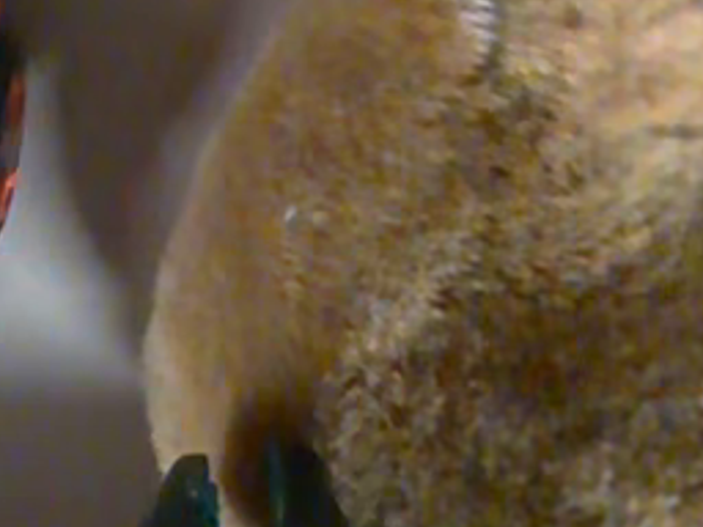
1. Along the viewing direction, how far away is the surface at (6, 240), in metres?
about 0.14 m
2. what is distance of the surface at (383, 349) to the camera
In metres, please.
about 0.11 m
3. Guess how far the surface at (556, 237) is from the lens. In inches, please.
about 4 in
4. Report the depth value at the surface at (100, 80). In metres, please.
about 0.14 m
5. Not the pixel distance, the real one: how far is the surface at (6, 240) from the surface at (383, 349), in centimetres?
about 7 cm
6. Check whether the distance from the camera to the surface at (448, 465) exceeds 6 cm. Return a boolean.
true
